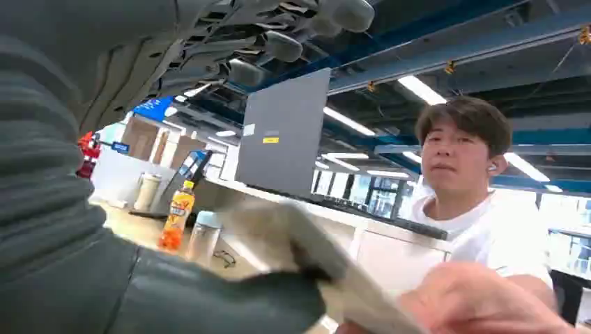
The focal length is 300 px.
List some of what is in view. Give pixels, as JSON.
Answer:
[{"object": "card", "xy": [306, 243]}]

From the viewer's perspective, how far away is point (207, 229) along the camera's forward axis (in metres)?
0.748

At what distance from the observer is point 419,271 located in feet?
1.453
